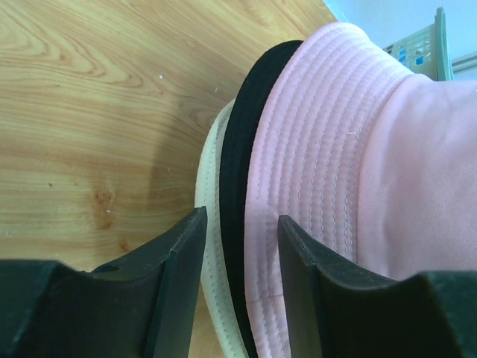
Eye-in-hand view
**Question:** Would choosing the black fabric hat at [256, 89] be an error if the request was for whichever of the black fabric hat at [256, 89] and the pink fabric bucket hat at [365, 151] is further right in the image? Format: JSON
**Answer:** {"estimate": "yes"}

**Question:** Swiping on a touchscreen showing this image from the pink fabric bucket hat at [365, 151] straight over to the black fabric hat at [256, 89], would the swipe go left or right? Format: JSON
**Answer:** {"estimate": "left"}

